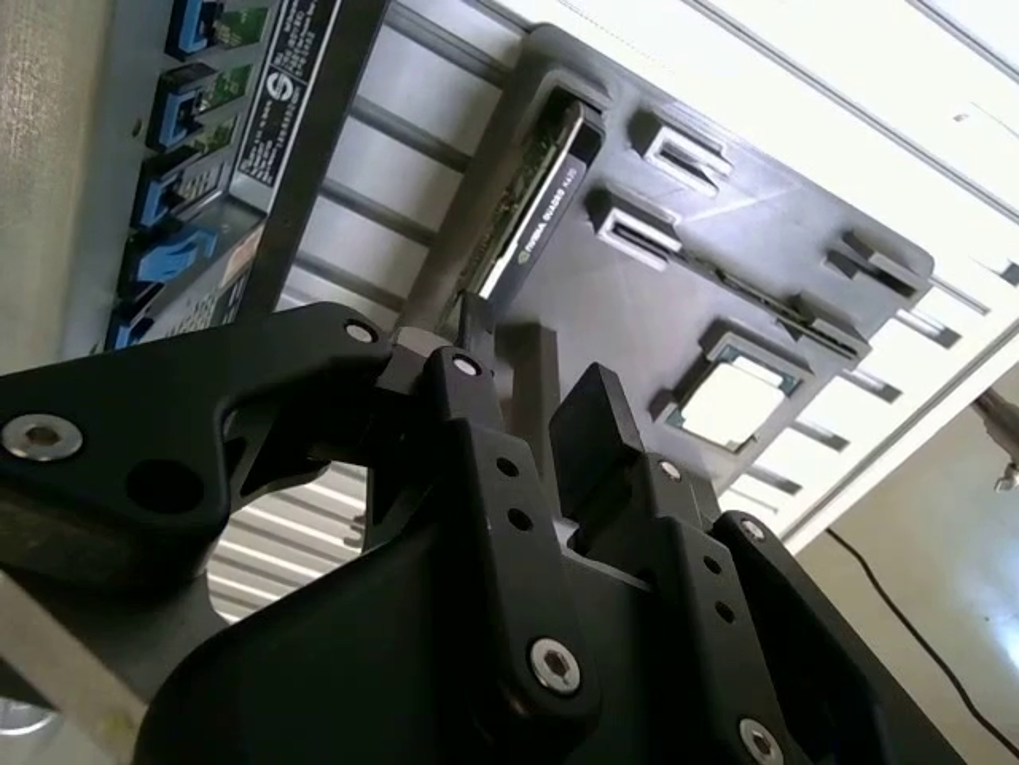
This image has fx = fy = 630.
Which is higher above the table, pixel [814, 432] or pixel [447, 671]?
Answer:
The one that's higher is pixel [447, 671].
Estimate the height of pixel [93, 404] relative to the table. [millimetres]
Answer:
Pixel [93, 404] is 233 mm above the table.
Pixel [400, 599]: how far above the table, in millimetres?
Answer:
Relative to the table, the height of pixel [400, 599] is 243 mm.
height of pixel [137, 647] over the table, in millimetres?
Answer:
Pixel [137, 647] is 253 mm above the table.
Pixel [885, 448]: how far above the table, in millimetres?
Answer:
Measured up from the table, pixel [885, 448] is at 0 mm.
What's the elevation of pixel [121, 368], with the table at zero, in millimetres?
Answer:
Pixel [121, 368] is 226 mm above the table.
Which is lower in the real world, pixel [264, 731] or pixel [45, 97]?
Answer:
Of pixel [264, 731] and pixel [45, 97], pixel [45, 97] is lower.
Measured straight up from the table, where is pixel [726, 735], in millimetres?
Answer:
Relative to the table, the height of pixel [726, 735] is 254 mm.
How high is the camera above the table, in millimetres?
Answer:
The lens's height over the table is 288 mm.
